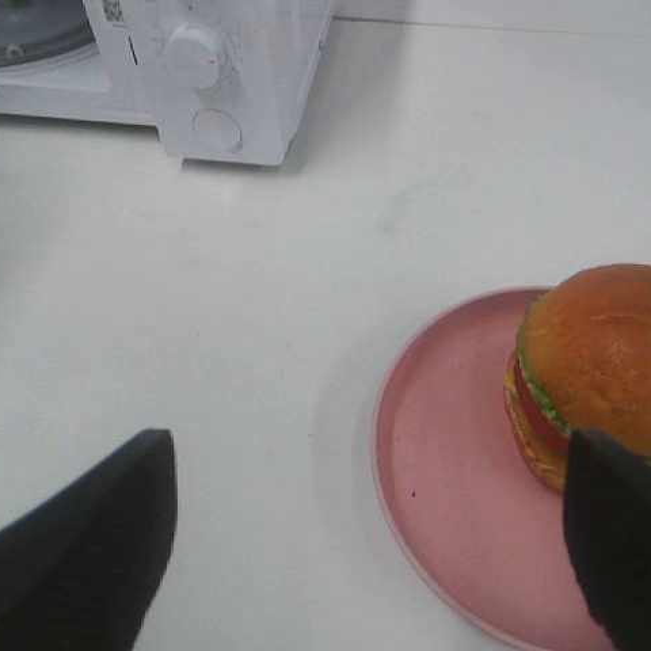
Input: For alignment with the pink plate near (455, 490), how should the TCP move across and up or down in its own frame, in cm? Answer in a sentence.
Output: The planar move that aligns the end effector with the pink plate is 4.8 centimeters right and 15.4 centimeters down.
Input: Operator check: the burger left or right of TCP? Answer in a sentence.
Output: Relative to the end effector, the burger falls on the right.
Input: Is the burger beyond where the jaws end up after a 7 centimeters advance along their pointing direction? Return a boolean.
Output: true
